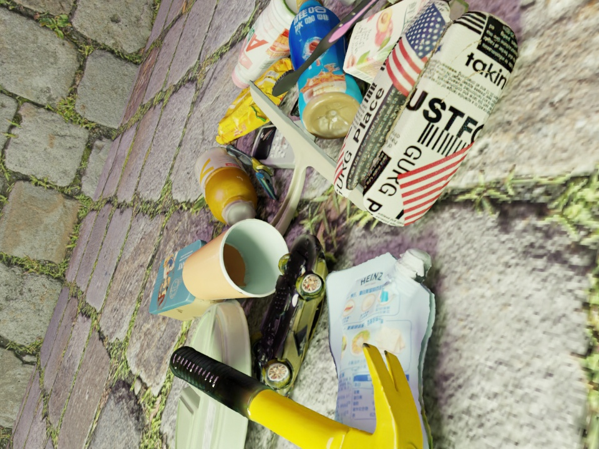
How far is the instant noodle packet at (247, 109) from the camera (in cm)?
80.1
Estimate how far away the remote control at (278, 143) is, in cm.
72.3
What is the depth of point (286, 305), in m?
0.510
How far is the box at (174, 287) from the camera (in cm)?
79.0
